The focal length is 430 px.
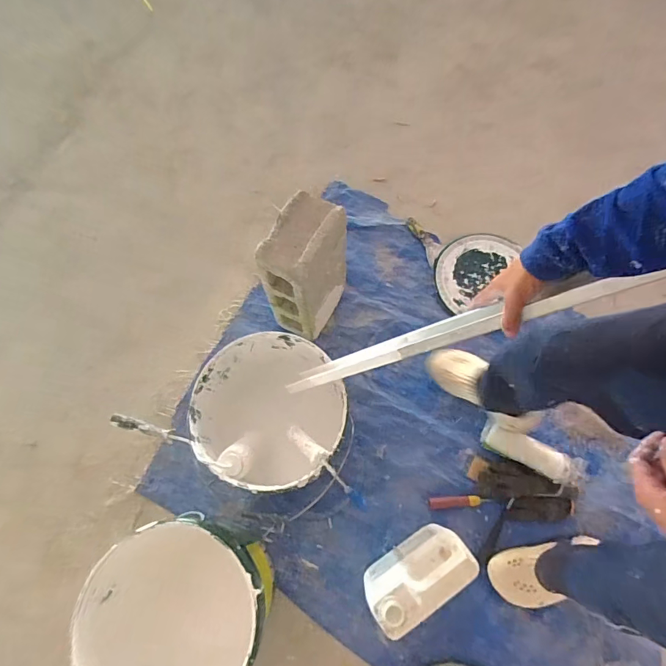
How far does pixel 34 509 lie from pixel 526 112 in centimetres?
192.5

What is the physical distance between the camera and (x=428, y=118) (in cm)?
143.1

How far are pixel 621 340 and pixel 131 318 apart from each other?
115.9cm

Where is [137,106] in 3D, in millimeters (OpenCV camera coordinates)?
(-604, -699, 1316)

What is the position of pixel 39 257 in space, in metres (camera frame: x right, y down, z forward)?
(-0.883, -0.227, 1.283)

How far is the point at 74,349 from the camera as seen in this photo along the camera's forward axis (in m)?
1.20

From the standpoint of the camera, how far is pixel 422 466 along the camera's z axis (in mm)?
1060

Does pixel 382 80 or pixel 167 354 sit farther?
pixel 382 80

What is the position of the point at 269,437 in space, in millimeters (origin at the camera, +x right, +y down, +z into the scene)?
(-141, 231, 942)

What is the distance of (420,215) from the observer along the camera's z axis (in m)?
1.33

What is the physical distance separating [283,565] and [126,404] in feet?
1.92

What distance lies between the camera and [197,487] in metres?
1.08

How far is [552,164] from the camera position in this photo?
4.943 feet

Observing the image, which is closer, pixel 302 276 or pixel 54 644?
pixel 302 276

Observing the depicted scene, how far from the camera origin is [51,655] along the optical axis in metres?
0.96

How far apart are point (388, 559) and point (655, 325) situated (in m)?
0.68

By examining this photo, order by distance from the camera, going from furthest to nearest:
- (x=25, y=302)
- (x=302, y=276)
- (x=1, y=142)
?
(x=1, y=142), (x=25, y=302), (x=302, y=276)

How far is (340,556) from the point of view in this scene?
0.99 meters

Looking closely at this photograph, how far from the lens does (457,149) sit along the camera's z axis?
1387 millimetres

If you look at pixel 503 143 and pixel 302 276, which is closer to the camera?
pixel 302 276

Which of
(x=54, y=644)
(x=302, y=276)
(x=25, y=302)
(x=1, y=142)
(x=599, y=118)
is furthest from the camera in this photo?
(x=599, y=118)

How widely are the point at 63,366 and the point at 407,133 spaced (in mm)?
1267

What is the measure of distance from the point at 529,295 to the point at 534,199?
1.12 metres
